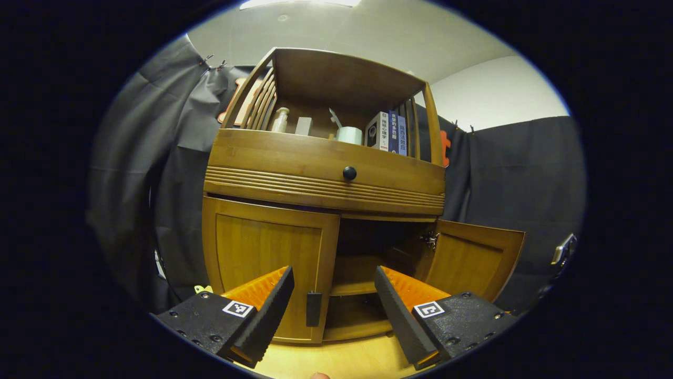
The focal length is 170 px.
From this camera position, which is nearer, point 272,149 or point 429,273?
point 272,149

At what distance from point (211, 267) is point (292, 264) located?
0.18 metres

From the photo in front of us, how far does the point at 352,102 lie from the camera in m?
0.66

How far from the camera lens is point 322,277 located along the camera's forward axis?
29.5cm

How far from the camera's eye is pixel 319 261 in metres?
0.29

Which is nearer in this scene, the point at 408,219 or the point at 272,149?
the point at 272,149

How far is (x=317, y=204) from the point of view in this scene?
291mm

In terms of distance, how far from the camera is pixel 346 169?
0.29 meters

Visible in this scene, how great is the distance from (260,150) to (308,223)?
17.4 cm

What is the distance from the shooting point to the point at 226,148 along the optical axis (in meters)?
0.26

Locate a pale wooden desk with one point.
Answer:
(336, 358)

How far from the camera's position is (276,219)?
0.28 m

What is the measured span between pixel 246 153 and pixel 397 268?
53.6 cm

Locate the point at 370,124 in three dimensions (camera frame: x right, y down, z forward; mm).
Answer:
(142, -313, 634)

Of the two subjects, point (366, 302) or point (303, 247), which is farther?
point (366, 302)

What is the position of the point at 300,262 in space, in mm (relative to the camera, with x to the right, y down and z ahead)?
(-67, 153, 287)

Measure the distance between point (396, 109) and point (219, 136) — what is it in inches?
27.07

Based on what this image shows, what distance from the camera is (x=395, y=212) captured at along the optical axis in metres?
0.32

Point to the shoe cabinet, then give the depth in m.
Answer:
[326, 173], 0.297 m
